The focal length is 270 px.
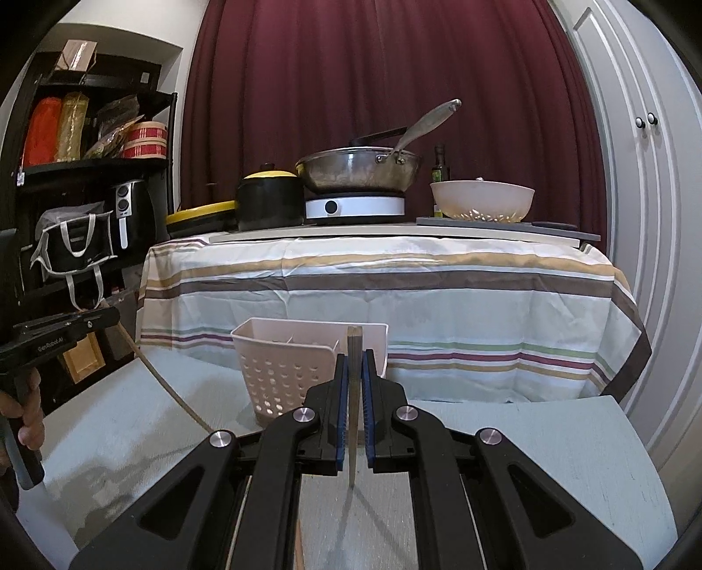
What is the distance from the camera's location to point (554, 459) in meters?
0.219

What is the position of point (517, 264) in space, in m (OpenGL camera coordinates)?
(0.266, 0.051, -0.374)

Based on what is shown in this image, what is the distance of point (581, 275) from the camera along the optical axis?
33.1 cm

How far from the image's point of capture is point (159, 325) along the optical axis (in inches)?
27.33

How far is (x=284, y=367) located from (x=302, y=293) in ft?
0.748

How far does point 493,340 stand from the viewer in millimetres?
417

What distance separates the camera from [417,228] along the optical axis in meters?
0.494

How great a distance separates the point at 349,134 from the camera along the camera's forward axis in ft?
2.947

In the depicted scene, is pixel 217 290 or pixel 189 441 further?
pixel 217 290

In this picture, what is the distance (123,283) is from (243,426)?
0.931 meters

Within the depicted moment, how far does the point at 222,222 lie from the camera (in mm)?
771

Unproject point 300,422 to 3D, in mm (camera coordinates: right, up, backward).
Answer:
(-16, -38, -74)

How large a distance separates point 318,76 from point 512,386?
1.212 meters

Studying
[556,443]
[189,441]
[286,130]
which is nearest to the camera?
[556,443]

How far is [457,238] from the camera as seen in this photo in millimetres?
471

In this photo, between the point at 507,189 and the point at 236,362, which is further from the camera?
the point at 236,362

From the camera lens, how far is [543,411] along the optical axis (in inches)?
12.09

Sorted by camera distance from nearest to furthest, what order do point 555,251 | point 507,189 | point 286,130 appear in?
point 555,251, point 507,189, point 286,130

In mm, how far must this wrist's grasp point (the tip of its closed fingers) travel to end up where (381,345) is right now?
195

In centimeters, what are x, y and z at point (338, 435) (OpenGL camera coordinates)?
(-0.4, -4.2, -7.3)

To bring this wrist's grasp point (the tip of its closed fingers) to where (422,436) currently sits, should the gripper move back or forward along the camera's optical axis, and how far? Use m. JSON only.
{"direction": "back", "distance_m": 0.062}

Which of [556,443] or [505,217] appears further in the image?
[505,217]

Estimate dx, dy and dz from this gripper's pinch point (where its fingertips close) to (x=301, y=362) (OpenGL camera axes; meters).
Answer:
(-0.058, -0.037, -0.156)

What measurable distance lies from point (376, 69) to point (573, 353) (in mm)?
1081

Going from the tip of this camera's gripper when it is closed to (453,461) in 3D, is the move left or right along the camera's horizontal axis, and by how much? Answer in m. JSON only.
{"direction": "right", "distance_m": 0.025}

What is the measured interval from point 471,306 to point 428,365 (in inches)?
5.29

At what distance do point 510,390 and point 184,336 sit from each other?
0.800 metres
